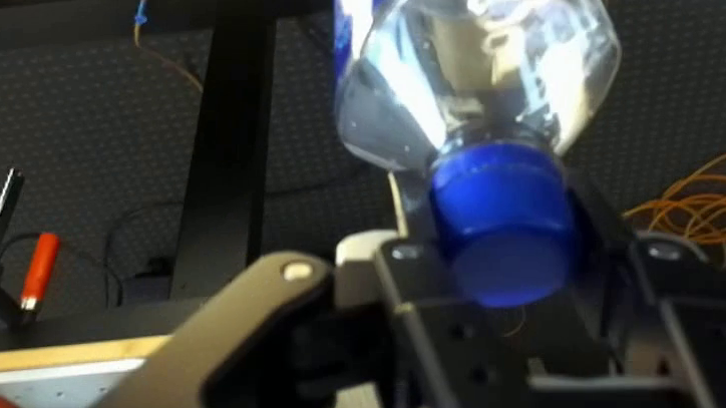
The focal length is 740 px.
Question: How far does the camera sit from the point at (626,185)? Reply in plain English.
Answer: Somewhere near 1.64 m.

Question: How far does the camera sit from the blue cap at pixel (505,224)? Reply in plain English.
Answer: Somewhere near 0.15 m.

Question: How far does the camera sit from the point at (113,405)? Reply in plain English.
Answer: Somewhere near 0.09 m.

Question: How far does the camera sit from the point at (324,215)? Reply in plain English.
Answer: Somewhere near 1.67 m.

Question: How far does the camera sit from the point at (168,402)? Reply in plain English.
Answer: Somewhere near 0.09 m.

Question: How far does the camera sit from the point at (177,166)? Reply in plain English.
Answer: Somewhere near 1.52 m.

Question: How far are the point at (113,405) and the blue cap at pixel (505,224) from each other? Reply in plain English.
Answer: They're about 0.08 m apart.

